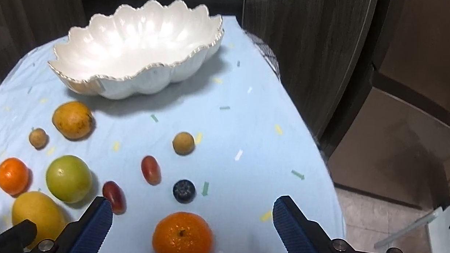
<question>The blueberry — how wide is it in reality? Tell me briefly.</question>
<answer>Something like 21 mm.</answer>
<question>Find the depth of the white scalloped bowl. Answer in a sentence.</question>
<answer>That's 393 mm.</answer>
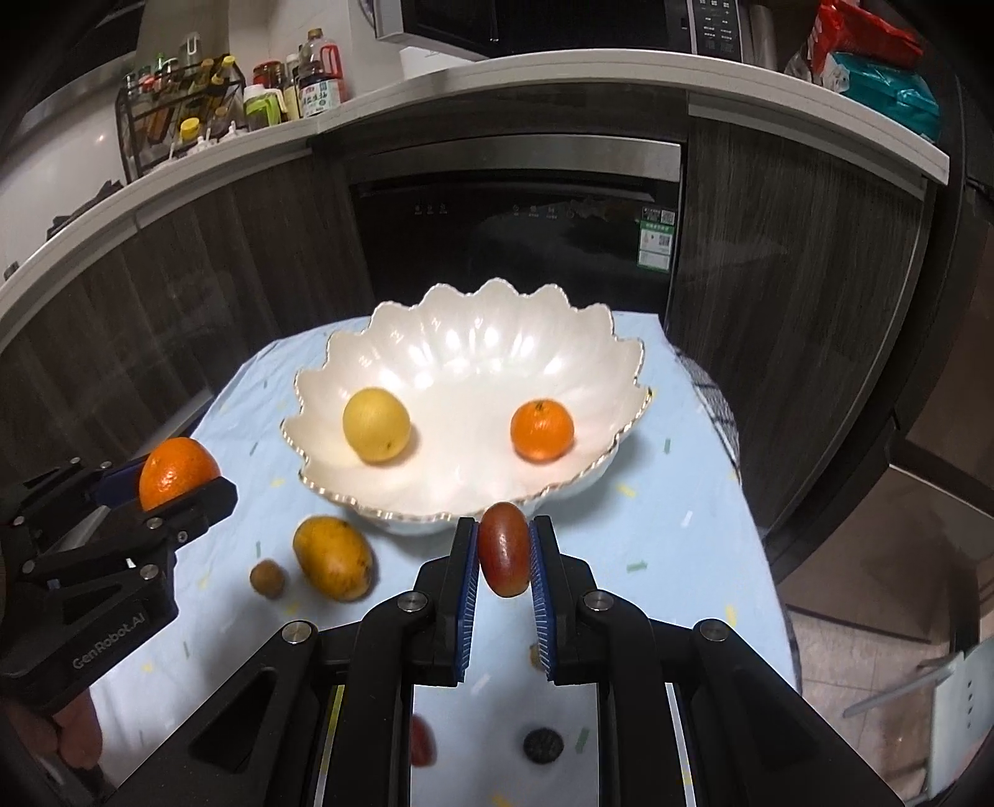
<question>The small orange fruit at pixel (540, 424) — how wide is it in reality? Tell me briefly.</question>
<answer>Something like 46 mm.</answer>
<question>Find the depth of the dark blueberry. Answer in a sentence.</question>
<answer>That's 145 mm.</answer>
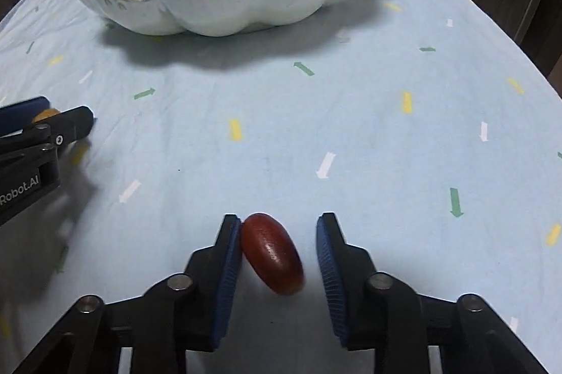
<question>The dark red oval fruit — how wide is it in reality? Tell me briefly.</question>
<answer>Something like 17 mm.</answer>
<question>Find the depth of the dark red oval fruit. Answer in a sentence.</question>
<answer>That's 110 mm.</answer>
